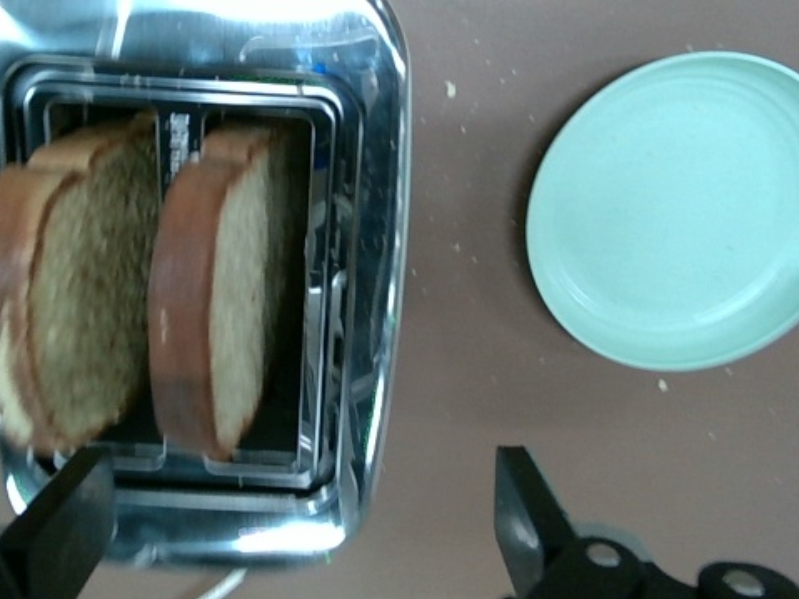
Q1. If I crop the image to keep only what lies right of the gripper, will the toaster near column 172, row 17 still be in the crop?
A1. No.

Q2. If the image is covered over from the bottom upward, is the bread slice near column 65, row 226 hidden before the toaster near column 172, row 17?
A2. Yes.

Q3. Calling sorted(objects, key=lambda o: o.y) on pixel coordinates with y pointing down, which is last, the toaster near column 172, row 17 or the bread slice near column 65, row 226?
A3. The bread slice.

